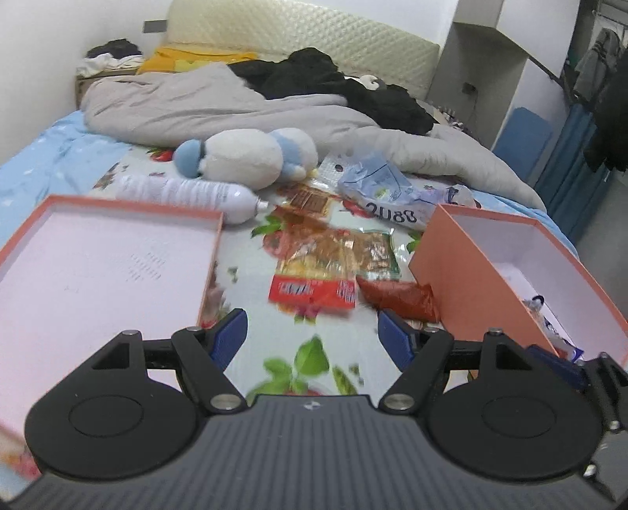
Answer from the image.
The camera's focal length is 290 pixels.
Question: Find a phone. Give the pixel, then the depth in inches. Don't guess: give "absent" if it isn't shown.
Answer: absent

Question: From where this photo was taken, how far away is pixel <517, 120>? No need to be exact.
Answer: 58 inches

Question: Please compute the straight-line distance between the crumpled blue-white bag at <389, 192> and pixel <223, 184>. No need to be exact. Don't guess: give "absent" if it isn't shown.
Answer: 13 inches

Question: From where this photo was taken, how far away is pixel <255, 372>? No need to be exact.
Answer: 11 inches

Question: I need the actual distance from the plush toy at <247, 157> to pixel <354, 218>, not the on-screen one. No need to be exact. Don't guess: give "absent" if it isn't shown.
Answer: 8 inches

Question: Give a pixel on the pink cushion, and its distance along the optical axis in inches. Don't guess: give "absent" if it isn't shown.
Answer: absent

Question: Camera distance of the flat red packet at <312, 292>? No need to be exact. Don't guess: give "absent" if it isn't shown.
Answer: 14 inches

